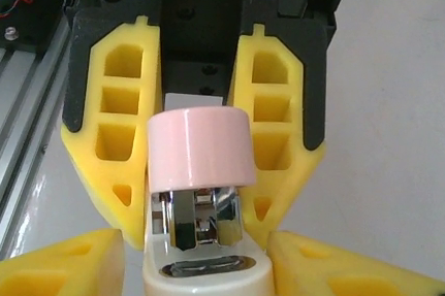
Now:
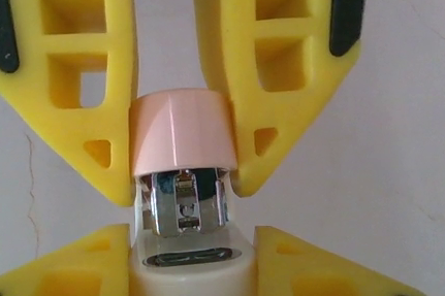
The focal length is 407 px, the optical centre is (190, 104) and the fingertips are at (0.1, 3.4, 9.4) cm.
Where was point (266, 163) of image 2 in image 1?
[265, 224]
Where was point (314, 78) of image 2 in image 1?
[294, 163]
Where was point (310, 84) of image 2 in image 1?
[292, 166]
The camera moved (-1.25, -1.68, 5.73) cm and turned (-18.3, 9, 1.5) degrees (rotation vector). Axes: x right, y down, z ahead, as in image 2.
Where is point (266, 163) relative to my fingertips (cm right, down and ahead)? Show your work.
Same point in image 1: (265, 224)
Lens distortion: small
Without the rotation = (265, 224) rotated by (18.3, -9, -1.5) degrees = (199, 89)
Parallax in y = 89 - 163 = -74 px
Pixels from centre = 89 - 104 = -15 px
Depth = (focal length * move down - pixels from centre * move ahead) / parallax = (407 * (-1.68) - (-15) * 5.73) / (-74) = (-683.76 - (-85.95)) / (-74) = -597.81 / (-74) = 8.1 cm
Right of the camera = (x - centre x) * depth / focal length = (266 - 190) * 8.1 / 407 = 1.5 cm
Down from the camera = (y - centre y) * depth / focal length = (163 - 104) * 8.1 / 407 = 1.2 cm
From the fingertips = (right, down, depth) - fingertips = (1.5, 1.2, 8.1) - (0.1, 3.4, 9.4) = (1.4, -2.2, -1.3) cm
Is that point where the fingertips would close? no
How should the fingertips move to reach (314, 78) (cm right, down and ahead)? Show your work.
Same point in image 1: (294, 163)
Lens distortion: small
Without the rotation = (294, 163) rotated by (18.3, -9, -1.5) degrees = (228, 30)
Parallax in x = 228 - 314 = -86 px
Pixels from centre = 228 - 190 = 38 px
Depth = (focal length * move right - pixels from centre * move ahead) / parallax = (407 * (-1.25) - 38 * 5.73) / (-86) = (-508.75 - 217.74) / (-86) = -726.49 / (-86) = 8.4 cm
Right of the camera = (x - centre x) * depth / focal length = (314 - 190) * 8.4 / 407 = 2.6 cm
Down from the camera = (y - centre y) * depth / focal length = (78 - 104) * 8.4 / 407 = -0.5 cm
From the fingertips = (right, down, depth) - fingertips = (2.6, -0.5, 8.4) - (0.1, 3.4, 9.4) = (2.5, -3.9, -1.0) cm
Is that point where the fingertips would close? no
